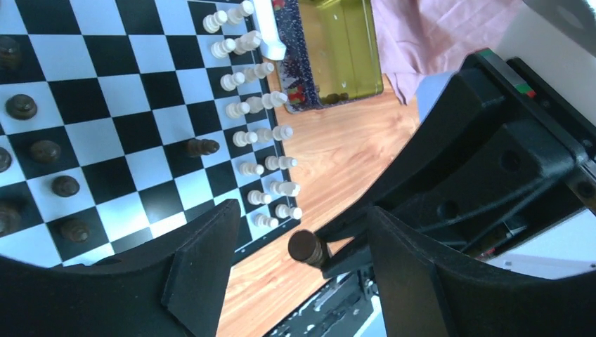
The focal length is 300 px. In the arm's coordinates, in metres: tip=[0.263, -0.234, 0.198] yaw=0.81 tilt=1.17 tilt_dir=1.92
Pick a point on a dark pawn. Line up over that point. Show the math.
Dark pawn: at (65, 184)
Spot straight below the gripper: (162, 202)
Gap right in the picture ≈ -0.072 m
Gap up in the picture ≈ 0.012 m
Picture right, in the arm's axes = (cos(yaw), sin(yaw)) = (cos(0.81), sin(0.81)) = (0.689, 0.724)
Picture up, in the arm's axes = (-sin(yaw), cos(yaw)) = (-0.724, 0.689)
Move = gap right × picture right + gap up × picture up = -0.072 × (0.689, 0.724) + 0.012 × (-0.724, 0.689) = (-0.058, -0.044) m
New position = tip + move = (0.263, -0.234) + (-0.058, -0.044) = (0.205, -0.278) m
Distance to move = √((-0.058)² + (-0.044)²) = 0.073 m
Already lined up (within 0.02 m)? 0.073 ≥ 0.02, so no
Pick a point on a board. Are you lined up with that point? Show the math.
Board: at (119, 73)
Spot straight below the gripper: (162, 202)
Gap right in the picture ≈ -0.043 m
Gap up in the picture ≈ 0.104 m
Picture right, in the arm's axes = (cos(yaw), sin(yaw)) = (cos(0.81), sin(0.81)) = (0.689, 0.724)
Picture up, in the arm's axes = (-sin(yaw), cos(yaw)) = (-0.724, 0.689)
Move = gap right × picture right + gap up × picture up = -0.043 × (0.689, 0.724) + 0.104 × (-0.724, 0.689) = (-0.105, 0.041) m
New position = tip + move = (0.263, -0.234) + (-0.105, 0.041) = (0.158, -0.193) m
Distance to move = √((-0.105)² + 0.041²) = 0.113 m
Lined up (within 0.02 m)? 0.113 ≥ 0.02, so no
